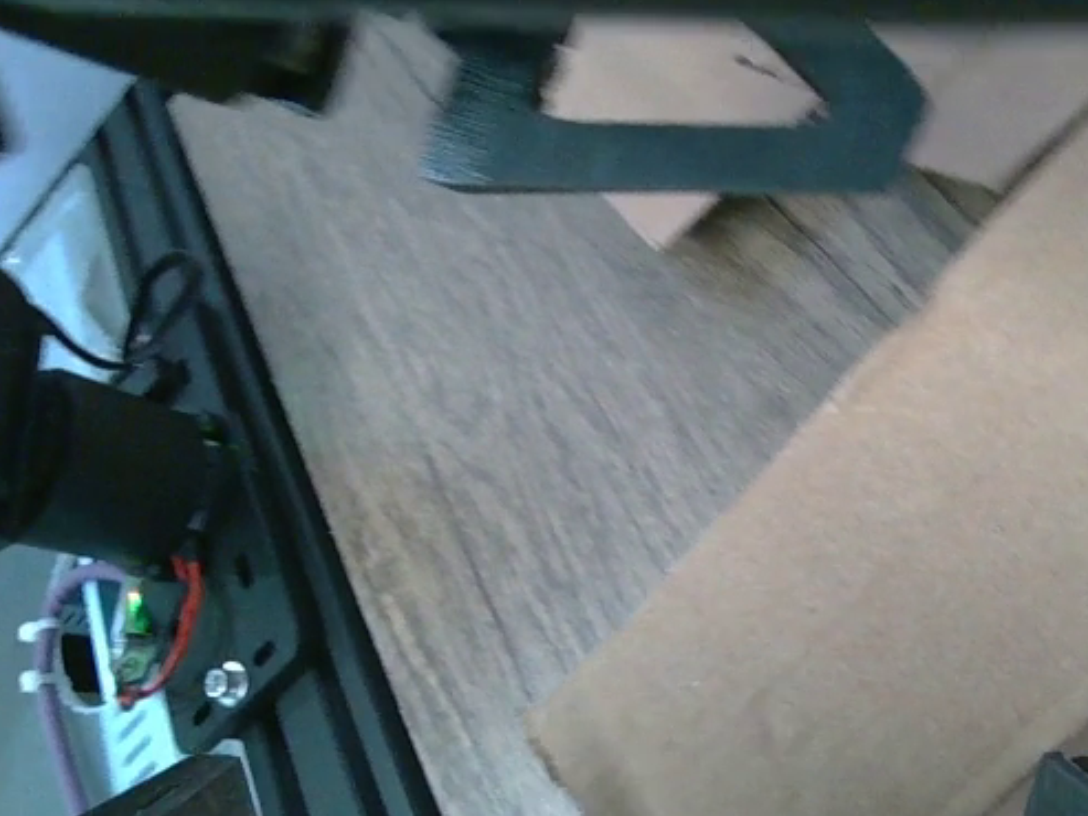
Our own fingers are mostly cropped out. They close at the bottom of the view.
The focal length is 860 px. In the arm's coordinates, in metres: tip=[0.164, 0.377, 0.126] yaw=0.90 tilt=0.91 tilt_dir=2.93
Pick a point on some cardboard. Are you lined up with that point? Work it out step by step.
Cardboard: at (1062, 492)
Going straight down, the gripper lands at: (714, 809)
Gap right in the image ≈ 0.047 m
Gap up in the image ≈ 0.034 m
Image right, in the arm's axes = (cos(yaw), sin(yaw)) = (cos(0.90), sin(0.90)) = (0.622, 0.783)
Image up, in the arm's axes = (-sin(yaw), cos(yaw)) = (-0.783, 0.622)
Move = gap right × image right + gap up × image up = 0.047 × (0.622, 0.783) + 0.034 × (-0.783, 0.622) = (0.003, 0.058) m
Target = tip + move = (0.164, 0.377) + (0.003, 0.058) = (0.167, 0.435) m
Distance to move = √(0.003² + 0.058²) = 0.058 m
Lined up (within 0.02 m)? 0.058 ≥ 0.02, so no
